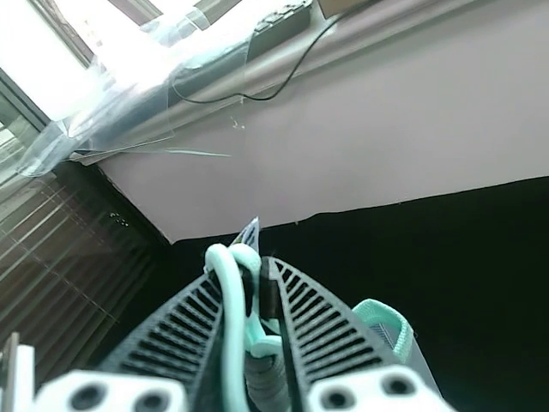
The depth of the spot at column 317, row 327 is 9.9 cm.
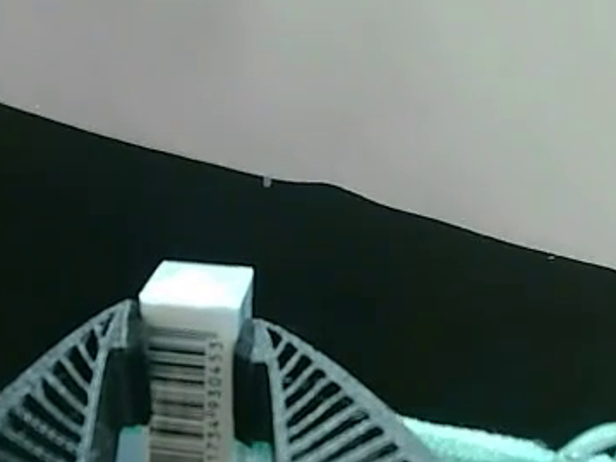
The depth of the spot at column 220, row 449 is 13.4 cm.
